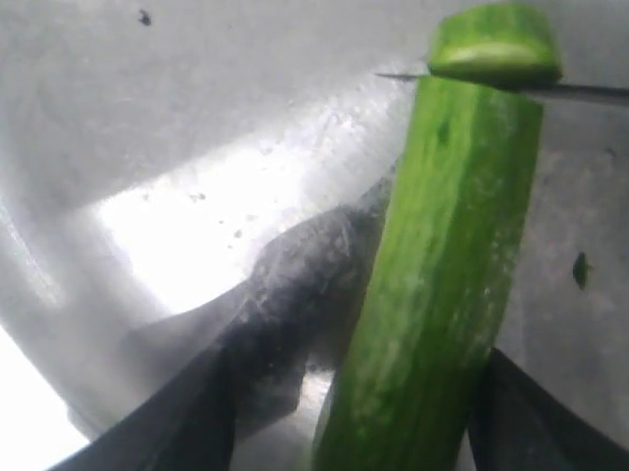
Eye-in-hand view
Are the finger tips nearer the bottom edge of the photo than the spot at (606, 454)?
No.
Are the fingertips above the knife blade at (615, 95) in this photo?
No.
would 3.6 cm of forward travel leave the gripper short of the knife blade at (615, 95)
no
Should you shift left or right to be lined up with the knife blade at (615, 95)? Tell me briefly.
The knife blade at (615, 95)? right.
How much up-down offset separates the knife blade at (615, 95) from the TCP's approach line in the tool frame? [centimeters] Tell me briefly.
Jog 5.9 cm up.
